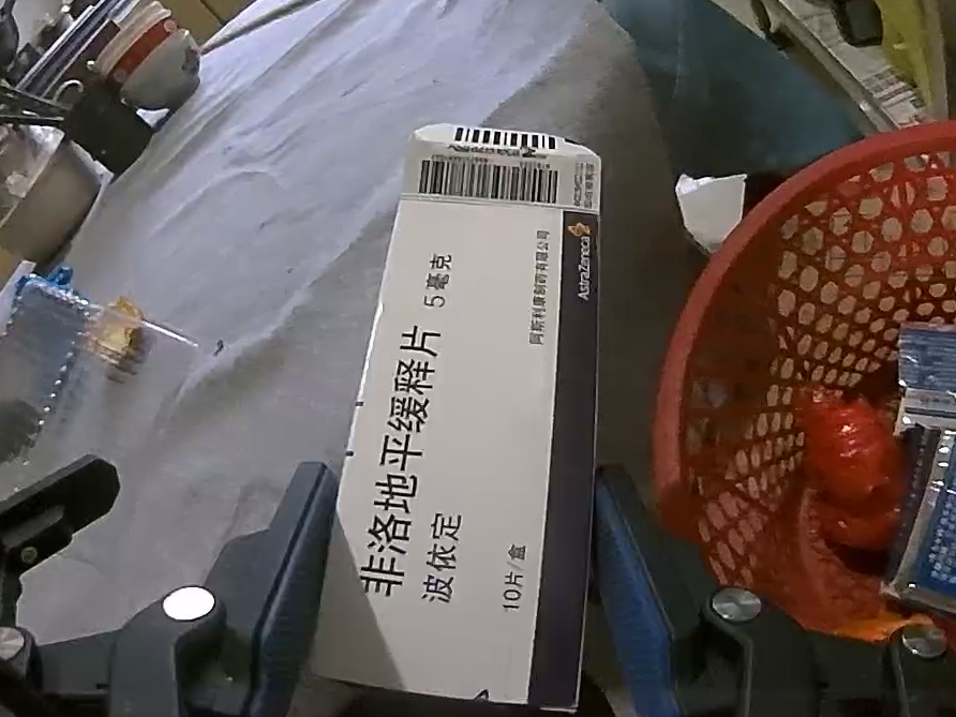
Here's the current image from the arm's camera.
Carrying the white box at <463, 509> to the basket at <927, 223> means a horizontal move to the right in the frame.
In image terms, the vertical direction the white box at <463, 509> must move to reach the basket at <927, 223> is up.
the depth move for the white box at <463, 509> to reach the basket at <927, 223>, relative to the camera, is farther
